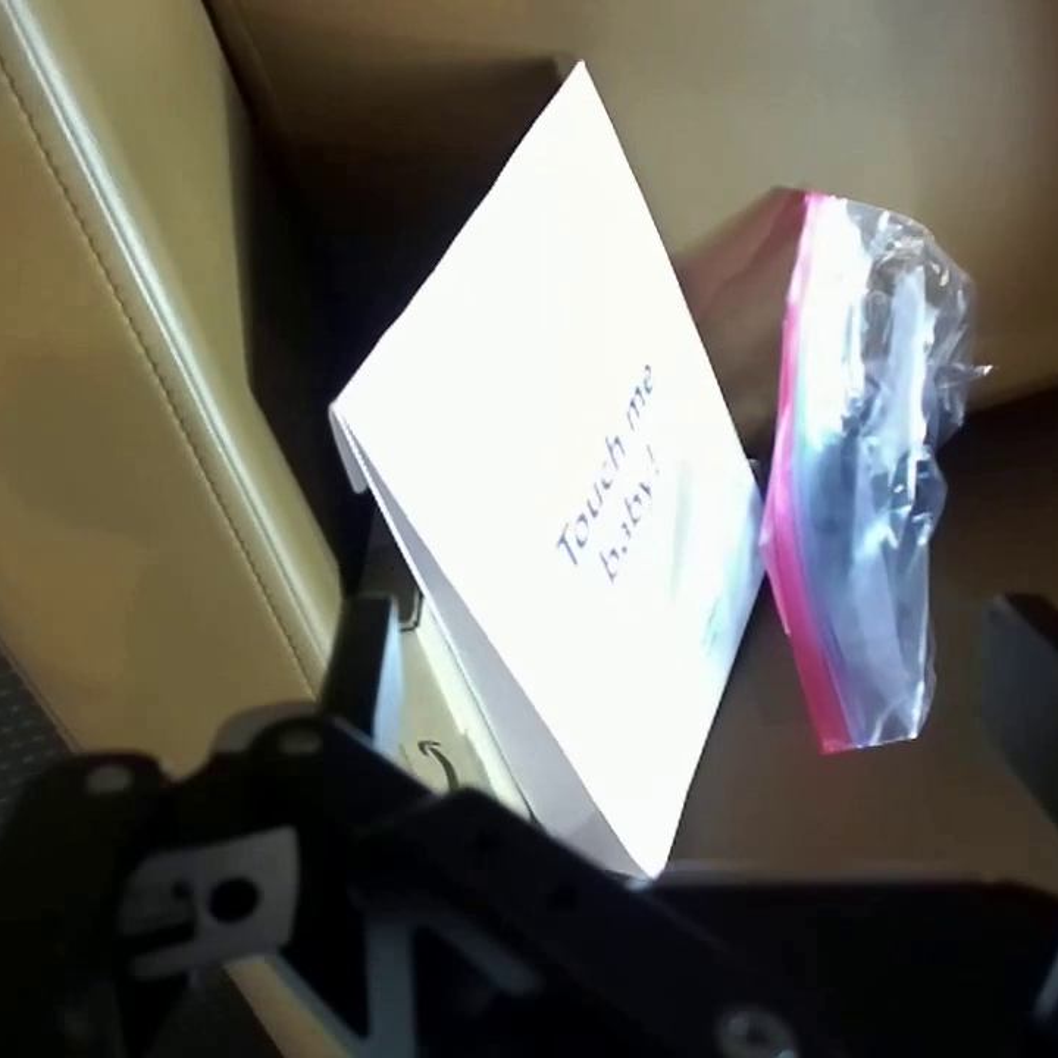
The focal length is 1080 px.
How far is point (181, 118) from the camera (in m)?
0.350
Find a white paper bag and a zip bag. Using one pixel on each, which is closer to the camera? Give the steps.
White paper bag: at (547, 428), depth ~ 43.1 cm
Zip bag: at (872, 485), depth ~ 54.5 cm
Depths: 43.1 < 54.5
Closer to the camera: white paper bag
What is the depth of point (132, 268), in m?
0.281
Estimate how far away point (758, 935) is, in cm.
9.0
